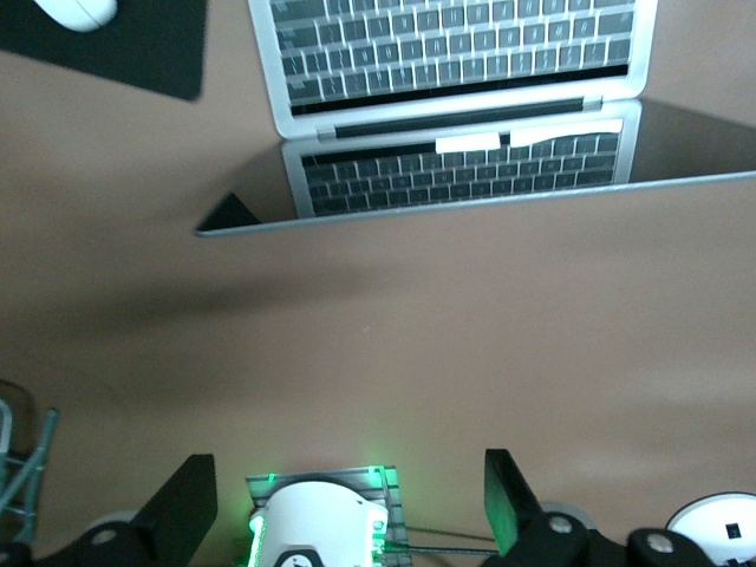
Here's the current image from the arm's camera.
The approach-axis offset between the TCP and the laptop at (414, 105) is 23 cm.
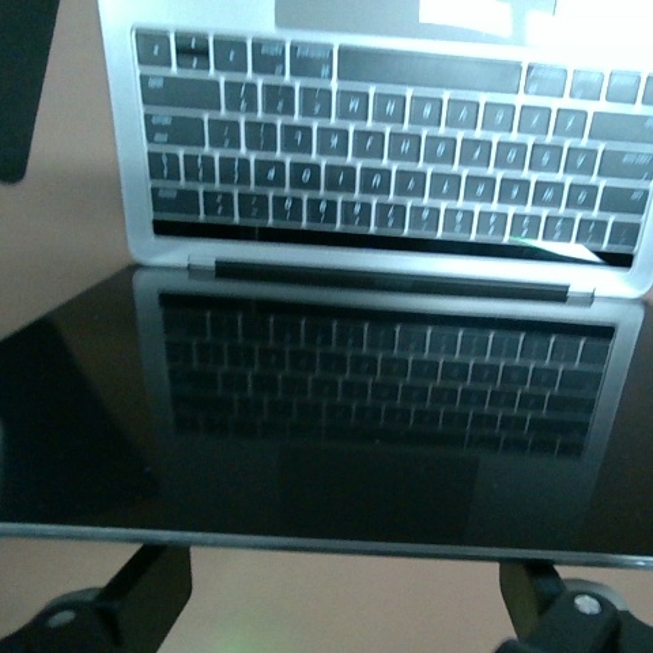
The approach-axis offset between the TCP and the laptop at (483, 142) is 12 cm.
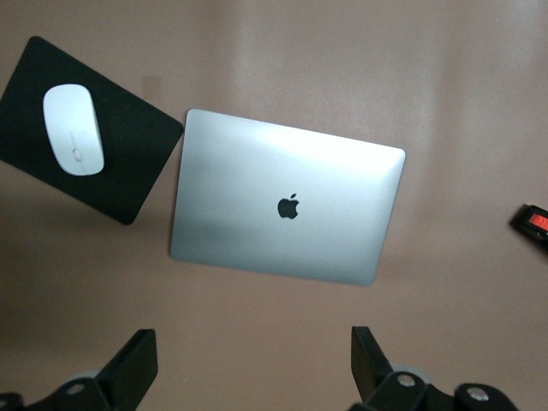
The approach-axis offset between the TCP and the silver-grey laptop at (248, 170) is 30 cm.
